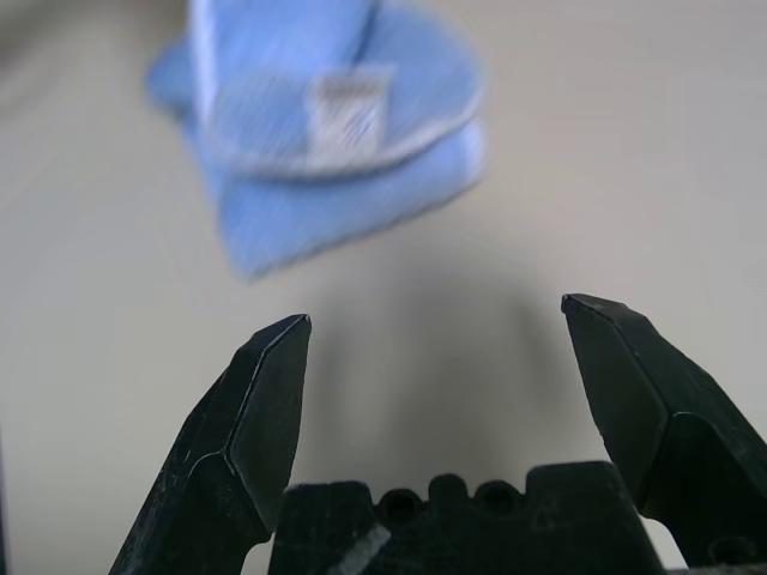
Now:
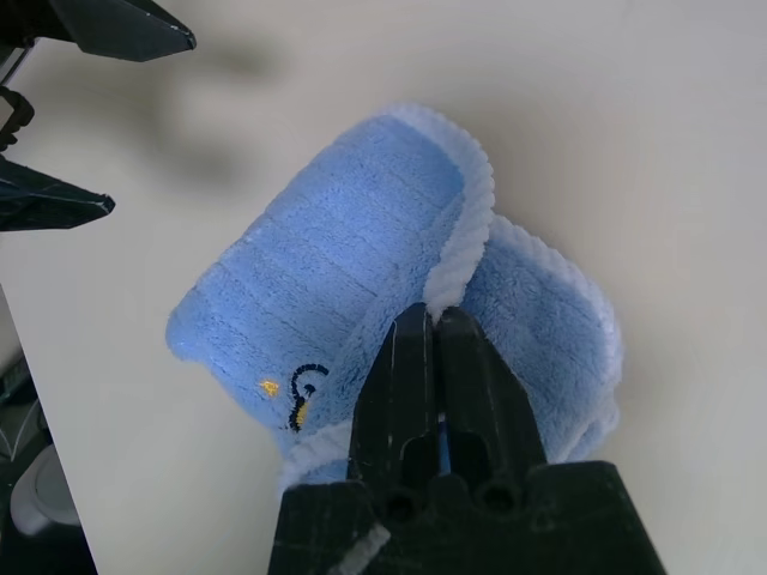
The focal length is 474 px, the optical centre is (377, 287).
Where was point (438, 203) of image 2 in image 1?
out of view
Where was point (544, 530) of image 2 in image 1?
on the gripper
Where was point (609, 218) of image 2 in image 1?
[521, 66]
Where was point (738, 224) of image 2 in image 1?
[611, 81]
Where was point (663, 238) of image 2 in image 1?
[558, 82]
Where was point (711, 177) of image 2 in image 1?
[596, 54]
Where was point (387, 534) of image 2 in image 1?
on the gripper
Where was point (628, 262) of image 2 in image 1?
[531, 92]
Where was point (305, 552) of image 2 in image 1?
on the gripper
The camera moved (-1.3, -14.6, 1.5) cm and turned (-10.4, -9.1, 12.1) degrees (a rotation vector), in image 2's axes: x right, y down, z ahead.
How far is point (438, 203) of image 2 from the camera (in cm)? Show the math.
Match in image 1: out of view, so can't triangulate
Depth by eye ≈ 15.5 cm
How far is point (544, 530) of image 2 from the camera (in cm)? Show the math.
Match in image 1: it moves with the camera, so can't triangulate
Depth by eye ≈ 6.0 cm
